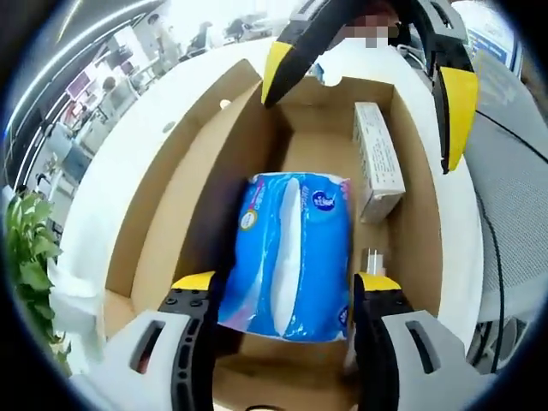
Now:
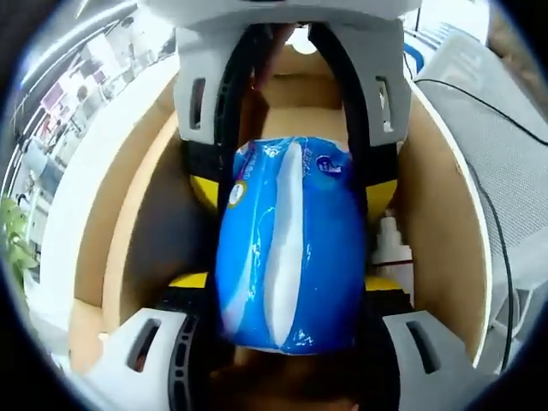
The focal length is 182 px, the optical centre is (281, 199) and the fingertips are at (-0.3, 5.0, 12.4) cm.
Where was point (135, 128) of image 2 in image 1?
[166, 143]
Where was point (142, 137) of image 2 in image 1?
[173, 151]
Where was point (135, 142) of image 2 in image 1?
[166, 157]
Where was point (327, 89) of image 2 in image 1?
[347, 117]
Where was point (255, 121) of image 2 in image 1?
[280, 146]
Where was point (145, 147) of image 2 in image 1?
[176, 162]
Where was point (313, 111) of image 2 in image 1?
[332, 137]
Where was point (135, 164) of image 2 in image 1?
[167, 178]
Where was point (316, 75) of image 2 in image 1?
[338, 106]
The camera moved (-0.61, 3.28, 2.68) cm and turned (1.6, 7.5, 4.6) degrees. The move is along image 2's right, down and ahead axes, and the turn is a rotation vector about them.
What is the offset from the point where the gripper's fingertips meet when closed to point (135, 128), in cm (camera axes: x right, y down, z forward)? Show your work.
Match in image 1: (166, 143)
Lens distortion: too large to triangulate
Estimated depth: about 17.1 cm
Right of the camera: about -19.6 cm
Down from the camera: about -9.4 cm
From the fingertips = (right, down, depth) - fingertips = (-19.6, -9.4, 17.1) - (-0.3, 5.0, 12.4) = (-19.3, -14.4, 4.7) cm
Would the fingertips close on that exact spot? no
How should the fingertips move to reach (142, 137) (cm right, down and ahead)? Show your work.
Match in image 1: (173, 151)
Lens distortion: too large to triangulate
Estimated depth: about 18.0 cm
Right of the camera: about -18.6 cm
Down from the camera: about -8.2 cm
From the fingertips = (right, down, depth) - fingertips = (-18.6, -8.2, 18.0) - (-0.3, 5.0, 12.4) = (-18.3, -13.2, 5.6) cm
Would the fingertips close on that exact spot? no
